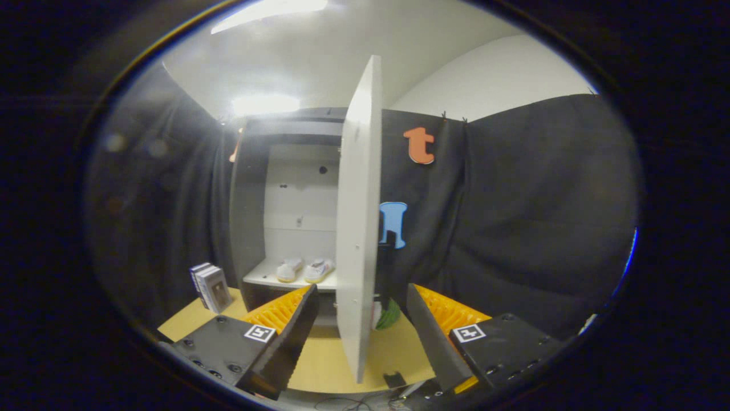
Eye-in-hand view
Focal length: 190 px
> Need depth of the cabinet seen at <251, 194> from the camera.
Roughly 599 mm.
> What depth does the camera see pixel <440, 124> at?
1033 mm from the camera.
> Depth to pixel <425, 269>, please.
Estimated at 1085 mm.
